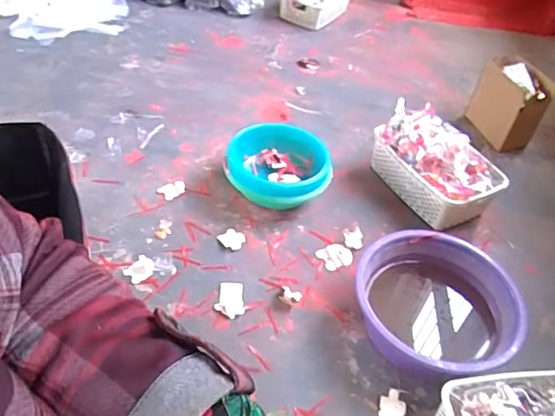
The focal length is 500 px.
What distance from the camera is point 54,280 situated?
28.5 cm

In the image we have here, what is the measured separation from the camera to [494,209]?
47.29 inches

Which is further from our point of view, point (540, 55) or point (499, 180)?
point (540, 55)

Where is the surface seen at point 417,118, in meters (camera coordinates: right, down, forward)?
(0.330, -0.210, 1.190)

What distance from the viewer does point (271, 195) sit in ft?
3.53

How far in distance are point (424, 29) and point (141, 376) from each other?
6.393 feet

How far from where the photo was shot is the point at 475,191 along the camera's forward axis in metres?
1.08

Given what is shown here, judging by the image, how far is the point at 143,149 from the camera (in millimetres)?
1253

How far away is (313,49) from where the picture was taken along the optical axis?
1.71 m

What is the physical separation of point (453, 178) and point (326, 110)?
1.561 feet

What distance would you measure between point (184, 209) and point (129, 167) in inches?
7.53

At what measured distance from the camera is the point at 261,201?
3.562 feet

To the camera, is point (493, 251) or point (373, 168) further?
point (373, 168)

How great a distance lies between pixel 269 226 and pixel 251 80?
2.019ft

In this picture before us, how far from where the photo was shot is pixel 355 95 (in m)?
1.50

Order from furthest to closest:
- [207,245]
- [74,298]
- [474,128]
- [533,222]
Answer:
1. [474,128]
2. [533,222]
3. [207,245]
4. [74,298]

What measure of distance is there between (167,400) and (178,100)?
129.4 centimetres

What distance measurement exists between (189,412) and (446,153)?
102.9 centimetres

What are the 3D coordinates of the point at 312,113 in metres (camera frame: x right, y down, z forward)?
(0.099, -0.267, 1.430)

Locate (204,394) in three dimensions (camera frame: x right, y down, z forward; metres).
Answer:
(-0.035, 0.088, 0.239)

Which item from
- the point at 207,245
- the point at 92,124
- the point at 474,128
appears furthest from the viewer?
the point at 474,128

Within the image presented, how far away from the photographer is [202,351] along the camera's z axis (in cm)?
26.1

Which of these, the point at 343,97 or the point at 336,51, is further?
the point at 336,51
